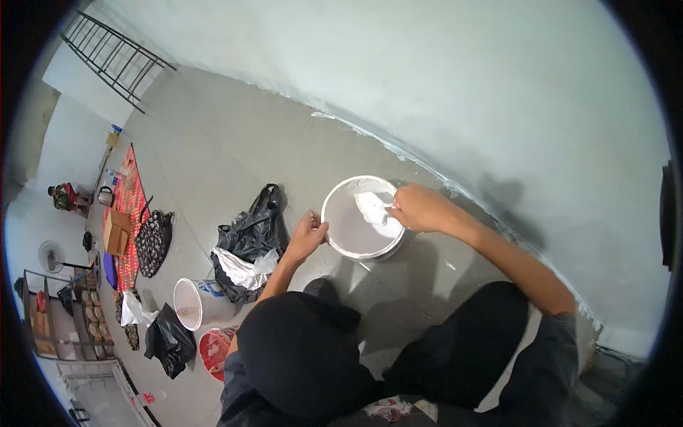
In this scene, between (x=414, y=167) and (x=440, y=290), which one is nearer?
(x=440, y=290)

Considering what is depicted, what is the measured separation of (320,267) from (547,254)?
0.76 meters

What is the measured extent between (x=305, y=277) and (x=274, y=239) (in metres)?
0.15

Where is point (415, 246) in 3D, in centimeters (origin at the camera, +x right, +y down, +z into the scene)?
(21.1, 8.4, 60.3)

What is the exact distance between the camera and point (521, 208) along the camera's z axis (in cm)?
43.3

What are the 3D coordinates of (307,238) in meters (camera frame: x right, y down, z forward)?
(-0.068, 0.041, 0.431)

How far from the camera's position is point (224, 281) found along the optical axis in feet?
2.26

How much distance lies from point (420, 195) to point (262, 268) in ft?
1.67

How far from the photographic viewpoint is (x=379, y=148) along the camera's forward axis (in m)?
0.69

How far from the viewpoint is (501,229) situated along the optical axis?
1.802 feet

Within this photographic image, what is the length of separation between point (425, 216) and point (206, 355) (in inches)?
29.46

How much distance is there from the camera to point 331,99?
2.232ft

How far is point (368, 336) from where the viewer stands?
581 millimetres

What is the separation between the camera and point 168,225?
34.45 inches

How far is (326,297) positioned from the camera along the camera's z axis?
58.8cm

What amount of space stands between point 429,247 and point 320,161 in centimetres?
45.6

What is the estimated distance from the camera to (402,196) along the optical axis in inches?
12.50

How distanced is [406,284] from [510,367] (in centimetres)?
40.1

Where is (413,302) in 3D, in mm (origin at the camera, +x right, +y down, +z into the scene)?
(206, 246, 580)
